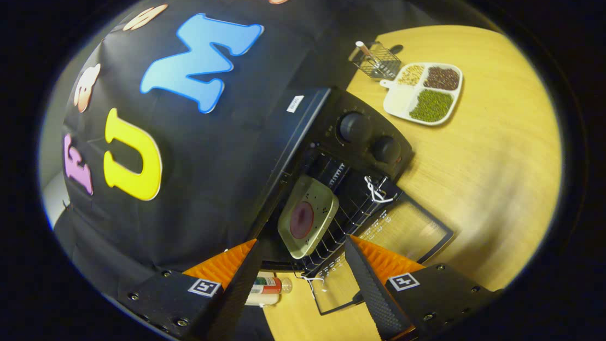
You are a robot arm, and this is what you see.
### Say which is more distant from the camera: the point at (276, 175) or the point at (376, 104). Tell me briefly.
I think the point at (376, 104).

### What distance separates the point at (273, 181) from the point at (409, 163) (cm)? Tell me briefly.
Straight line: 21.4 cm.

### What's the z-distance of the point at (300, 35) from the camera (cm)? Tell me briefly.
Depth: 33.7 cm.

